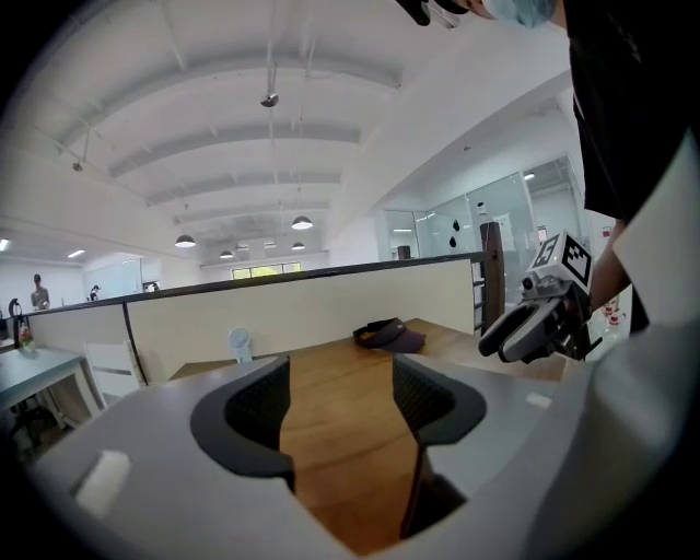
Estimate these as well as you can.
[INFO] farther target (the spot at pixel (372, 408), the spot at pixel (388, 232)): the spot at pixel (388, 232)
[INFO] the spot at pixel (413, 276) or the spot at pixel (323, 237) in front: the spot at pixel (413, 276)
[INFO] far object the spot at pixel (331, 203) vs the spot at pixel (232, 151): the spot at pixel (331, 203)
